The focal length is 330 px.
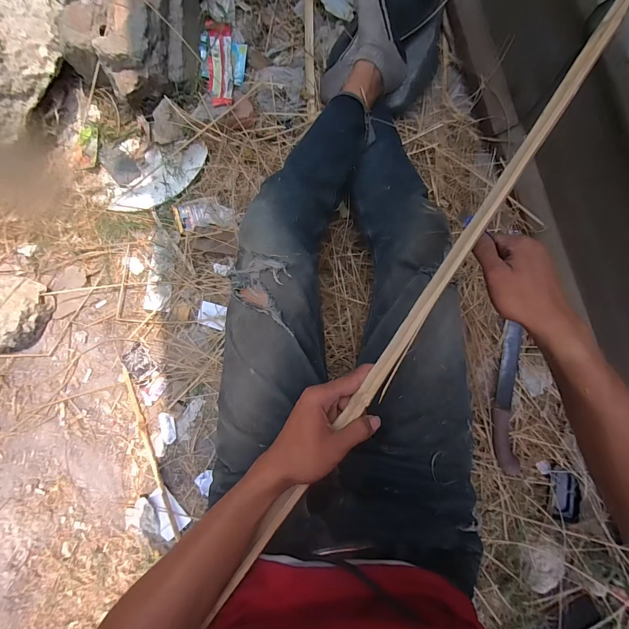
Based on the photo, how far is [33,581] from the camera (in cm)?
72.7

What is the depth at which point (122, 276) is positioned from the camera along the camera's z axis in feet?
2.588

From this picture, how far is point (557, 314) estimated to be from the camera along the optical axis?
0.330 m

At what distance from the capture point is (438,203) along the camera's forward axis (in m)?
0.700

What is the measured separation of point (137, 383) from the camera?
0.767 meters

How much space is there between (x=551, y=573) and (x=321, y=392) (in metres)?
0.722

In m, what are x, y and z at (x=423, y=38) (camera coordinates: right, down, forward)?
(0.232, -0.587, 0.693)

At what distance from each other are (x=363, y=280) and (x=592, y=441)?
46.6 cm

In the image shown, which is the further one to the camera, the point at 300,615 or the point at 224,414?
the point at 224,414

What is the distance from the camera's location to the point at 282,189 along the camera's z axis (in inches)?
19.36

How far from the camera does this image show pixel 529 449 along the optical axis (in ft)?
2.327

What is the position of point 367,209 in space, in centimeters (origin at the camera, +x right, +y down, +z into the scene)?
(9.8, -19.4, 60.2)

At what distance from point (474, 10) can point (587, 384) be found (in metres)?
0.800

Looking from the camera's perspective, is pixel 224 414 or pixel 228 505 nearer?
pixel 228 505

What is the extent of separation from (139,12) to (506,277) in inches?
31.76

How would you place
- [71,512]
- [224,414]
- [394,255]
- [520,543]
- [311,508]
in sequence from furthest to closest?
[71,512] → [520,543] → [394,255] → [224,414] → [311,508]

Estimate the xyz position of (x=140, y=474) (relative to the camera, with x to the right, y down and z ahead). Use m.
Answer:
(-0.398, 0.366, 0.746)

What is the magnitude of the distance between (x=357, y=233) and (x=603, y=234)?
429 millimetres

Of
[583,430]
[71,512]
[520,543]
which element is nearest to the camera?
[583,430]

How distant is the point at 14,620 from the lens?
71.2 cm

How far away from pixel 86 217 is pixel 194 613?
82.1 centimetres

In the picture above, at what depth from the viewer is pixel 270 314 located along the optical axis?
1.443 ft
